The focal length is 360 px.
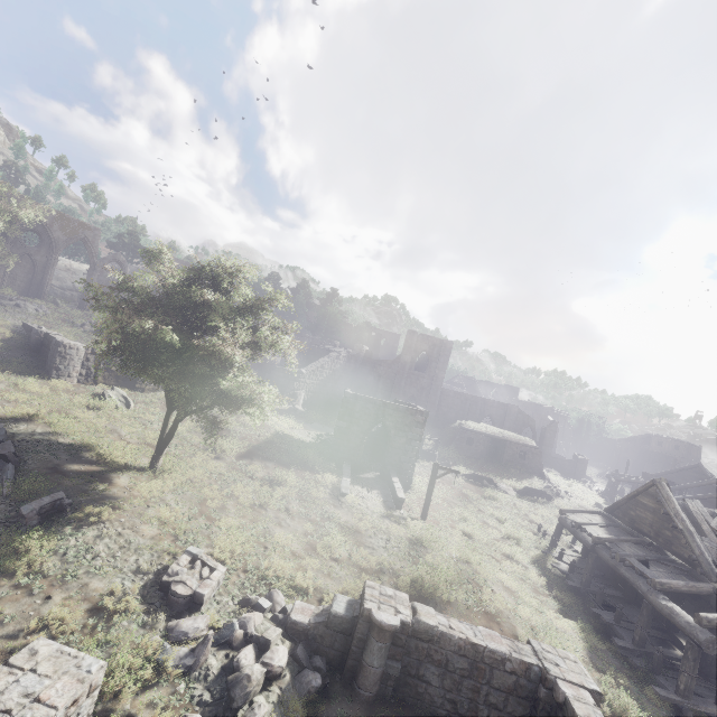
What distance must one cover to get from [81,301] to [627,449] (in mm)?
100467

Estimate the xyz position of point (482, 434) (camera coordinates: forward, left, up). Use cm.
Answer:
(3719, -1284, -784)

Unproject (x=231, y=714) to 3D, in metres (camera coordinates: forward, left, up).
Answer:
(7.34, 2.60, -7.28)

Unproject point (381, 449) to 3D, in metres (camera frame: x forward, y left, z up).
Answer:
(30.19, -1.93, -7.69)

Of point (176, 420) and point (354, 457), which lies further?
point (354, 457)

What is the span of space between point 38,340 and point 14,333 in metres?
3.56

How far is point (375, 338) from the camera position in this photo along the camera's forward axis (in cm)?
5569

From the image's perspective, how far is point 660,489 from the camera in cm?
1833

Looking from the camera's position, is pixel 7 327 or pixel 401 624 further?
pixel 7 327

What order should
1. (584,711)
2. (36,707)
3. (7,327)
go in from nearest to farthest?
(36,707), (584,711), (7,327)

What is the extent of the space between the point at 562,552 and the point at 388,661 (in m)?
17.4

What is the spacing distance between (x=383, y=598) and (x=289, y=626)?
2608mm

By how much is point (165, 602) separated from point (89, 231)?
4599cm

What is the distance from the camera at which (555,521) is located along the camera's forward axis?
27.8m

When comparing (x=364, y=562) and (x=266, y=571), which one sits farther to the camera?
(x=364, y=562)

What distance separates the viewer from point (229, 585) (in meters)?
10.8

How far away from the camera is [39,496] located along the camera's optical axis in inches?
457

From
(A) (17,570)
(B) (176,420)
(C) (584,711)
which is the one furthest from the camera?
(B) (176,420)

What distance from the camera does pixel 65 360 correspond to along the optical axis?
69.8ft

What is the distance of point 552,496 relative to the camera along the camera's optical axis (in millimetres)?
32125

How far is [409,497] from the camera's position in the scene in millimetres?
23812

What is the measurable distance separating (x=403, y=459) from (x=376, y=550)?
9.82 meters

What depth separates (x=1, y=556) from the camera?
8.91 m
